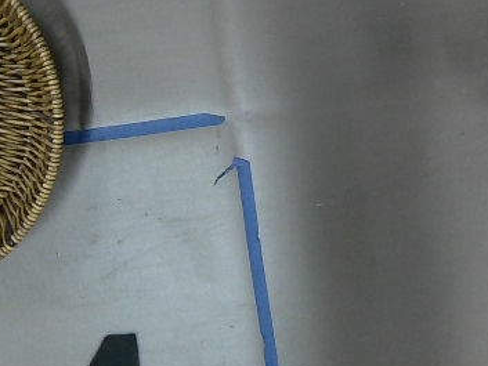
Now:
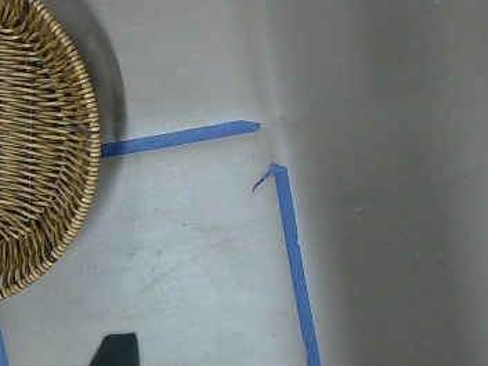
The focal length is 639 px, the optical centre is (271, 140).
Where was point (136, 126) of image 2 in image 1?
[101, 115]
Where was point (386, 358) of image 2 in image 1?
[341, 353]
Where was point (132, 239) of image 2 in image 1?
[94, 227]
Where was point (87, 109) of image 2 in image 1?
[51, 96]
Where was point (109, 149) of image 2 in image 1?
[75, 137]
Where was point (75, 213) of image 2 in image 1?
[36, 198]
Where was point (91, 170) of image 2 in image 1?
[54, 156]
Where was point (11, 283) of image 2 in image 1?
out of view
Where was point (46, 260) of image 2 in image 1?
[6, 244]
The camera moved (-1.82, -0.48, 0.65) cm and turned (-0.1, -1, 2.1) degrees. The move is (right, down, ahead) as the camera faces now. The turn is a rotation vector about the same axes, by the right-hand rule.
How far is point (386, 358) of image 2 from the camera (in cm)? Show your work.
Match in image 1: (341, 353)
Lens distortion: small
With the camera's turn undone = (341, 353) rotated by (0.1, 1, -2.1) degrees = (360, 349)
Disparity in x = 360 - 386 = -26 px
Pixels from centre = 360 - 271 = 89 px
Depth = (focal length * move right - pixels from centre * move ahead) / disparity = (639 * (-1.82) - 89 * 0.65) / (-26) = (-1162.98 - 57.85) / (-26) = -1220.83 / (-26) = 47.0 cm
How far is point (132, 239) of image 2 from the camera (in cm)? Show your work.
Match in image 1: (94, 227)
Lens distortion: small
With the camera's turn undone = (94, 227) rotated by (0.1, 1, -2.1) degrees = (109, 232)
Disparity in x = 109 - 132 = -23 px
Pixels from centre = 109 - 271 = -162 px
Depth = (focal length * move right - pixels from centre * move ahead) / disparity = (639 * (-1.82) - (-162) * 0.65) / (-23) = (-1162.98 - (-105.3)) / (-23) = -1057.68 / (-23) = 46.0 cm
